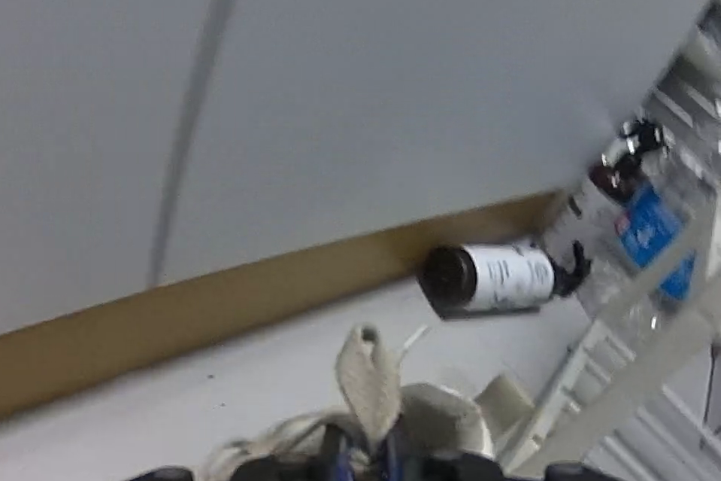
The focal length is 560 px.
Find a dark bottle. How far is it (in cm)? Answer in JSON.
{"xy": [461, 278], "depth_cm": 44.4}
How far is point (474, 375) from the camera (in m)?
0.424
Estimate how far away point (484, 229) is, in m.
0.497
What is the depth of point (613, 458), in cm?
42.0
